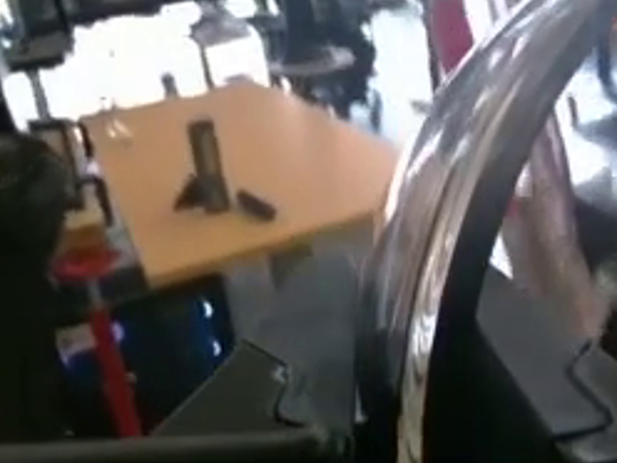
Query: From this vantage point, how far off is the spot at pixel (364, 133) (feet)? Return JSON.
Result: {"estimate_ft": 7.5}
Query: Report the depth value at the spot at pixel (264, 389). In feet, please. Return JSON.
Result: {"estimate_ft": 0.2}
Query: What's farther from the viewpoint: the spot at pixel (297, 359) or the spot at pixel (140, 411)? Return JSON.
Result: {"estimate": "spot at pixel (140, 411)"}
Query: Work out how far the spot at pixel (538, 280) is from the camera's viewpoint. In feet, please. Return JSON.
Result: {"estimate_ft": 0.6}
